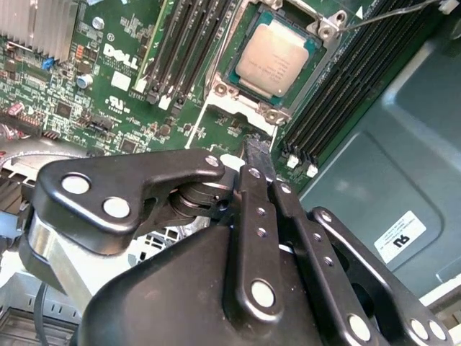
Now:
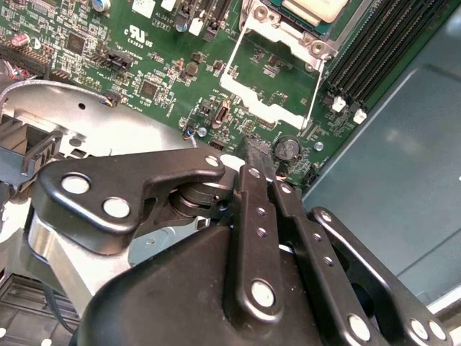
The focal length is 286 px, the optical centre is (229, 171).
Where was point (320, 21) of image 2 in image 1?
[272, 95]
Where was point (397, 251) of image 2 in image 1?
hidden
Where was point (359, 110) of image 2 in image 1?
[311, 166]
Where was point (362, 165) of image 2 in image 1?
hidden
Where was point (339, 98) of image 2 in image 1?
[293, 156]
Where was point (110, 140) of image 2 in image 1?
hidden
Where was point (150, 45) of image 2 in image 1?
[128, 112]
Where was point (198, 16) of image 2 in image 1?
[167, 92]
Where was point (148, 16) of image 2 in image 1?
[125, 89]
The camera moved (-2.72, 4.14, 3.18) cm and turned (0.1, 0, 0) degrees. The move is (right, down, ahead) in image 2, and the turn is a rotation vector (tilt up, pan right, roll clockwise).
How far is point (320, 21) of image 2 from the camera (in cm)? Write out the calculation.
Same point in image 1: (272, 95)
Lens distortion: small
Without the rotation = (272, 95) rotated by (-0.1, 0, 0) degrees = (272, 96)
Parallax in y = 96 − 21 = 75 px
Pixels from centre = 96 − 171 = -75 px
Depth = (focal length × move down − pixels from centre × move ahead) / parallax = (286 × 4.14 − (-75) × 3.18) / 75 = (1184.04 − (-238.5)) / 75 = 1422.54 / 75 = 19.0 cm
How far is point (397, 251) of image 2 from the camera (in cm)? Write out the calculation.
Same point in image 1: hidden, so can't triangulate
Estimated depth ≈ 15.8 cm
